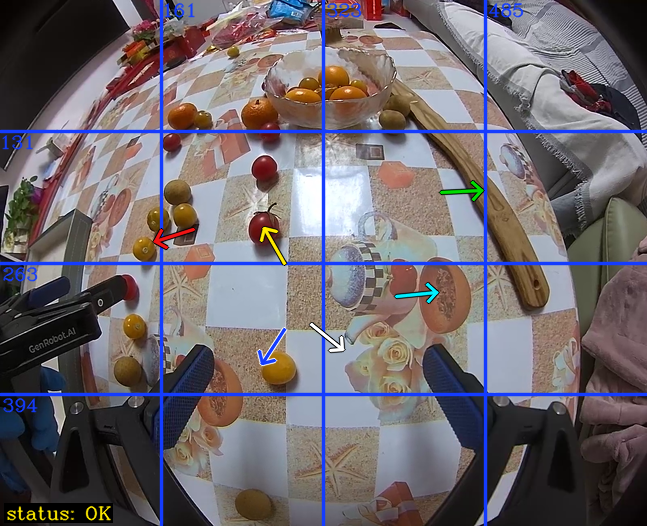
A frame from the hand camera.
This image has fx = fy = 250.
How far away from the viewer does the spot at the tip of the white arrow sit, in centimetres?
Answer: 15.6 cm.
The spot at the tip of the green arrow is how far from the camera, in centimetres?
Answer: 16.3 cm.
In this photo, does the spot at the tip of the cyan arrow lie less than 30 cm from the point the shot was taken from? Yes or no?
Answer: Yes.
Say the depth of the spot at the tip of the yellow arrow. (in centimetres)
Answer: 16.8 cm.
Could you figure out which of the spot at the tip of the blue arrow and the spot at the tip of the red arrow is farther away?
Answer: The spot at the tip of the red arrow.
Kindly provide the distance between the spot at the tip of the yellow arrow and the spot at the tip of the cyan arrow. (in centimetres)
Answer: 12.8 cm.
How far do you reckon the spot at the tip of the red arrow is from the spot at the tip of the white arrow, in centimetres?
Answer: 19.4 cm.
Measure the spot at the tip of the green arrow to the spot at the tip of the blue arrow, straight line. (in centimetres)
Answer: 21.0 cm.
